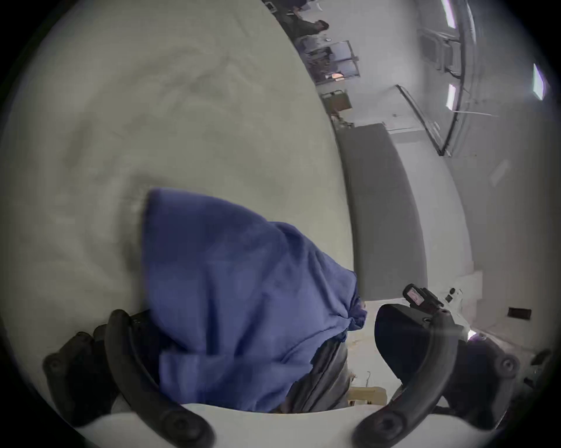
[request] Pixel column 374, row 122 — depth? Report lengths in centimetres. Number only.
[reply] 629.5
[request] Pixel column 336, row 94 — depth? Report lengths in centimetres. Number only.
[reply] 415.3
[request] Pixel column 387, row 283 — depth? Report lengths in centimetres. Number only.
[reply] 84.5
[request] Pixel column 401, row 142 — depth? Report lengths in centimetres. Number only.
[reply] 590.4
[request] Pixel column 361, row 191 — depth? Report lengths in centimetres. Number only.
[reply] 109.5
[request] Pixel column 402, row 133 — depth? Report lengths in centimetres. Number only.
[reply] 545.4
